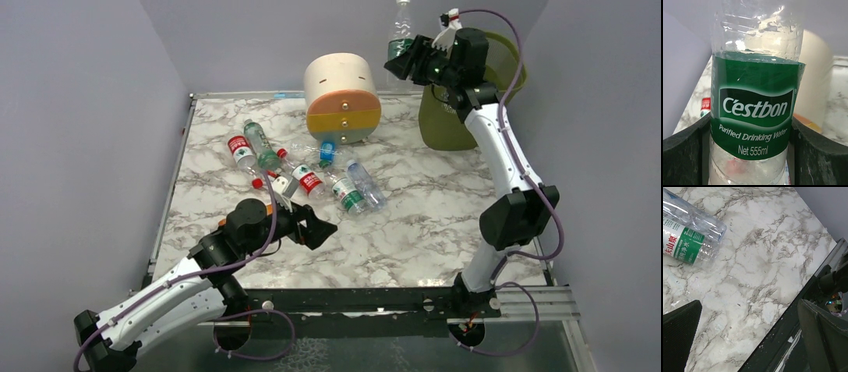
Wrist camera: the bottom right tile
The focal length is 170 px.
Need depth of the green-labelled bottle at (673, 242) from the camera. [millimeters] About 296 millimeters.
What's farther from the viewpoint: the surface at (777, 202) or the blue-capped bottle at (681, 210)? The surface at (777, 202).
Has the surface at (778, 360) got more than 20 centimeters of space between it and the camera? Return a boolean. True
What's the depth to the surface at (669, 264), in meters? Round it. About 0.33 meters.
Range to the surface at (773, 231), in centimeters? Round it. About 52 centimeters.
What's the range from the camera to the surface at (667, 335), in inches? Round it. About 4 inches.
